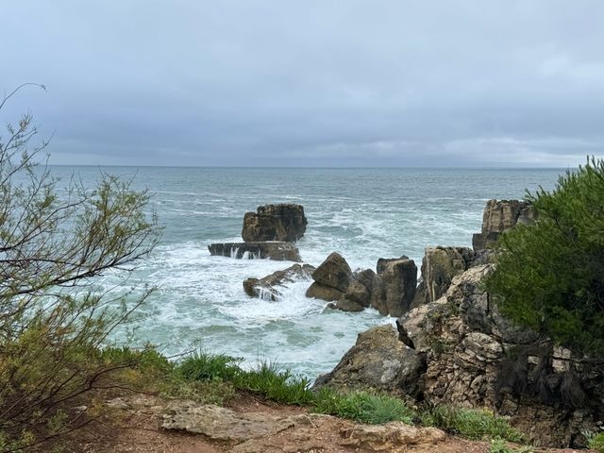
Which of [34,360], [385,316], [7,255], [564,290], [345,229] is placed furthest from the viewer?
[345,229]

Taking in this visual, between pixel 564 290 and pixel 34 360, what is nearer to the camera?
pixel 34 360

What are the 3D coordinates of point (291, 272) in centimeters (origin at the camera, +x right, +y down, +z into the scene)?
(-62, 263, 2722)

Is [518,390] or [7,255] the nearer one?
[7,255]

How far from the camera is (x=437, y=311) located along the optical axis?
12.6 meters

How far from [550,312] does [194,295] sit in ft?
60.6

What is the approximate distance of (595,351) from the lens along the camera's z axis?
9.24 meters

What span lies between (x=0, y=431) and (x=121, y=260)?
3010mm

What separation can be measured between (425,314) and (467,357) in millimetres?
2247

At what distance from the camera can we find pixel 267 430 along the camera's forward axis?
5.86 metres

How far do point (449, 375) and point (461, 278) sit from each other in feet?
10.4

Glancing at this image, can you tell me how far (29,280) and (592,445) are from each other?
655cm

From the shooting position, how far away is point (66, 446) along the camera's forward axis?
510cm

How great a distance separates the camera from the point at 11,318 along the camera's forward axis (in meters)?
4.89

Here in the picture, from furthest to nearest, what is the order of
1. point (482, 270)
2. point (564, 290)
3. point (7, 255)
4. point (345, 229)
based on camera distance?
point (345, 229) → point (482, 270) → point (564, 290) → point (7, 255)

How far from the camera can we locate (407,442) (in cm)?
562

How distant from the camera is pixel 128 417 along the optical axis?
6008 millimetres

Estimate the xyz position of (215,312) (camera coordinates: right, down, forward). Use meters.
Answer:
(-4.03, 4.03, 22.17)

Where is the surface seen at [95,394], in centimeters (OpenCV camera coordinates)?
(-279, 227, 643)

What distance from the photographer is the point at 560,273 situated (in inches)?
388

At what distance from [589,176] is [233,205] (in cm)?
6057

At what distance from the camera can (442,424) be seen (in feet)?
21.6

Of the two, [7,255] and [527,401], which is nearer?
[7,255]
